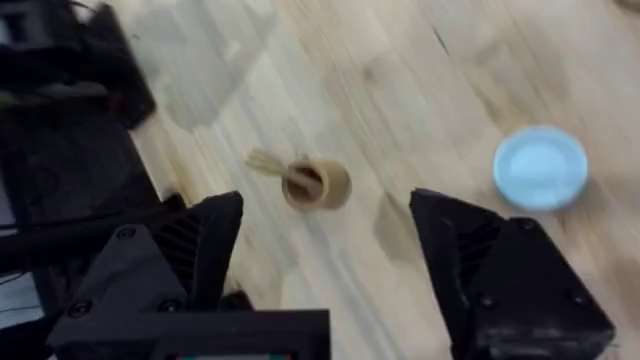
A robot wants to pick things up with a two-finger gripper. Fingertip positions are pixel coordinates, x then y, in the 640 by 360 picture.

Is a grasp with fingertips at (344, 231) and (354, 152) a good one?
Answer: No

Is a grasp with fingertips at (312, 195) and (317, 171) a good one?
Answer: No

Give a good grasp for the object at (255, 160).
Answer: [[297, 215], [312, 145]]

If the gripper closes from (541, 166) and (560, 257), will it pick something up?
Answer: No

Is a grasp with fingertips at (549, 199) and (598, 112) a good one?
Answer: No

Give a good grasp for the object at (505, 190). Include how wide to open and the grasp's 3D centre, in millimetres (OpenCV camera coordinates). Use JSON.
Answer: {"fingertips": [[518, 209], [558, 124]], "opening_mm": 90, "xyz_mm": [209, -7, 358]}

